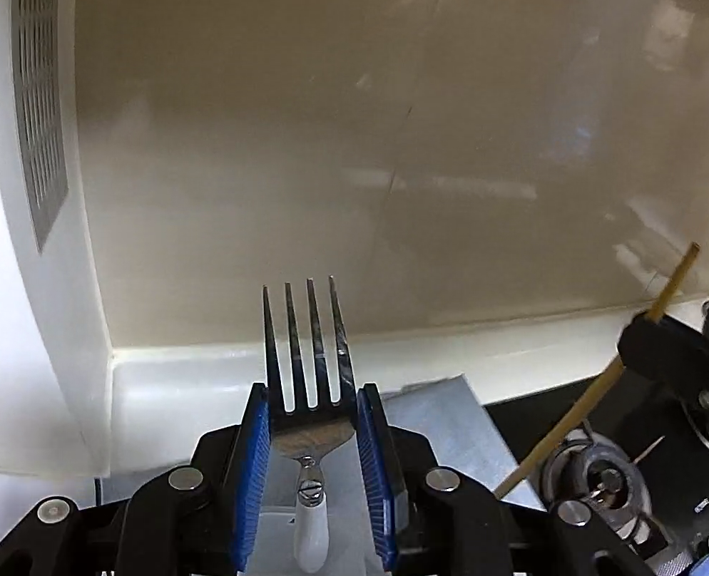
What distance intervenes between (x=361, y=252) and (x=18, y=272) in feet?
1.023

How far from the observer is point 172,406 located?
431 mm

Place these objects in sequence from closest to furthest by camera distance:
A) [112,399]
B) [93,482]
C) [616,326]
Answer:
[93,482]
[112,399]
[616,326]

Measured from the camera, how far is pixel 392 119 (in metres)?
0.348

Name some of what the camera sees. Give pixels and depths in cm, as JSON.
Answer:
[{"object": "fork", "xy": [313, 434], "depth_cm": 12.3}]

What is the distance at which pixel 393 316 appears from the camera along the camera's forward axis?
508mm

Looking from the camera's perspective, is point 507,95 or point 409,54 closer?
point 409,54

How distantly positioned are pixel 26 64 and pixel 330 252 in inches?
12.20

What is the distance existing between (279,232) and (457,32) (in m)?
0.236

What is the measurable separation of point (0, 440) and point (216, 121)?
304mm

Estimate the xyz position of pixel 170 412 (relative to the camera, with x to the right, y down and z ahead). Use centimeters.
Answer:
(-19.4, 13.3, 42.4)

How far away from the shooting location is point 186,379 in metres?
0.447

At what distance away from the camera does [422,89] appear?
33.8 centimetres

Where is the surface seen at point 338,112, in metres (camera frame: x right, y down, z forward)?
(-0.011, -0.139, 0.330)

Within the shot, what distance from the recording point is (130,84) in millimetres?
261

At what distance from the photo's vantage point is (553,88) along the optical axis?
37.0 cm

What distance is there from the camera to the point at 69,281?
0.912ft

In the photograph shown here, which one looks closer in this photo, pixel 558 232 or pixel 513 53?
pixel 513 53
